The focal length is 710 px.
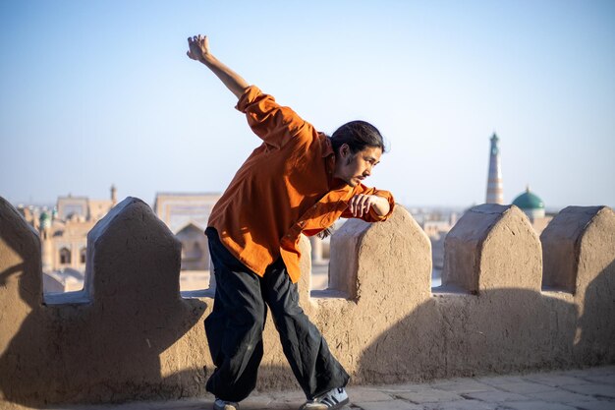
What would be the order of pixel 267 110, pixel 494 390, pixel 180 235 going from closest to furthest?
pixel 267 110
pixel 494 390
pixel 180 235

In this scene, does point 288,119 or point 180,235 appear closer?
point 288,119

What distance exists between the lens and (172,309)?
321 cm

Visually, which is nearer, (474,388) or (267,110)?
(267,110)

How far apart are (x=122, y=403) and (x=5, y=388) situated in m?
0.49

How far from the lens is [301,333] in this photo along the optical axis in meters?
2.95

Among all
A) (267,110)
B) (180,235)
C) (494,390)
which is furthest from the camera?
(180,235)

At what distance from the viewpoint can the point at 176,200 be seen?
33.1 m

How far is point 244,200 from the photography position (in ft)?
9.50

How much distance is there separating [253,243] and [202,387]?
32.9 inches

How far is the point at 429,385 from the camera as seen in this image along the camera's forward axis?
3.62 meters

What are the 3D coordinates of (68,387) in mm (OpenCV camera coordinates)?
(-1029, 786, 3053)

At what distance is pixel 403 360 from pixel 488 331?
53 centimetres

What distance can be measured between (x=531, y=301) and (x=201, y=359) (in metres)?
1.86

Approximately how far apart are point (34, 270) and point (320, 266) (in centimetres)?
2864

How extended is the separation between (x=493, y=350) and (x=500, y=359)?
0.22 feet

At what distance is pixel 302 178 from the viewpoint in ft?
9.55

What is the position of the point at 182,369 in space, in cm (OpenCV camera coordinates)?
(-57, 75, 324)

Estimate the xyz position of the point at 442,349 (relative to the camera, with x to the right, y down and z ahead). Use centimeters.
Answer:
(71, 76, 375)

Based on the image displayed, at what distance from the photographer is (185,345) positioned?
324cm

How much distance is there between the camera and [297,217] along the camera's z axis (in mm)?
2938

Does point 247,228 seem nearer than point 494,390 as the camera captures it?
Yes

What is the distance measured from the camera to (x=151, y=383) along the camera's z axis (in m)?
3.18
